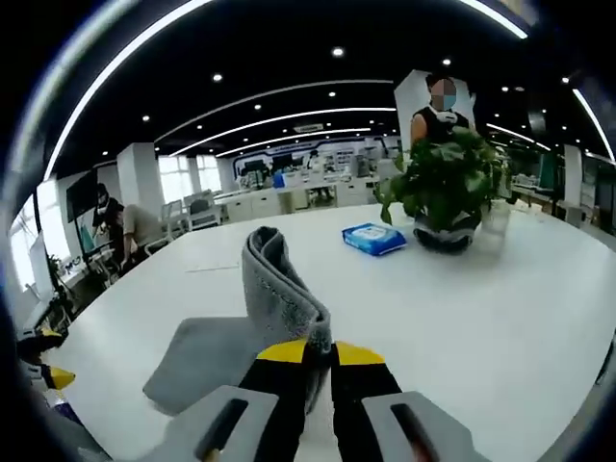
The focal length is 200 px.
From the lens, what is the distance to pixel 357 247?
1.810 ft

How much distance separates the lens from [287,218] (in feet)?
3.404

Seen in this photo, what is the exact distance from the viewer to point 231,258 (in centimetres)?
61.6

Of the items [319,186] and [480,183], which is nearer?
[480,183]

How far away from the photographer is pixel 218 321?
0.319 m

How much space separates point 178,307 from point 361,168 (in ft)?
10.121

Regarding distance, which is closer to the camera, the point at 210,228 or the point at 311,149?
the point at 210,228

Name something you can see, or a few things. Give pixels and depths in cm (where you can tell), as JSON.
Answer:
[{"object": "potted plant", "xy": [445, 188], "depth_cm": 37.4}, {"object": "towel", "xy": [279, 289], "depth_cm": 12.2}, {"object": "person", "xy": [438, 111]}, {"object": "blue wipes packet", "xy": [372, 238], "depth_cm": 51.3}, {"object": "table", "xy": [481, 308], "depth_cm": 24.5}]

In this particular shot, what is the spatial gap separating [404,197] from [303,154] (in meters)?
5.030

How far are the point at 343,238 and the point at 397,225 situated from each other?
0.214 meters

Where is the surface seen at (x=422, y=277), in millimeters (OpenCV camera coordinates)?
(214, 65, 371)

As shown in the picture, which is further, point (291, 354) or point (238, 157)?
point (238, 157)

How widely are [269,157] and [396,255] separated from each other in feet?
17.100

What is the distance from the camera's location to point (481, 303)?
255 mm

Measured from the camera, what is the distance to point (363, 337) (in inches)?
10.36

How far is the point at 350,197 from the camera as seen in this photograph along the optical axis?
250.9 centimetres

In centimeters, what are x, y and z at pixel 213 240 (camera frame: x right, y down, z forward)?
(-48.3, -2.6, 86.7)

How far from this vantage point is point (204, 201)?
2.307 metres
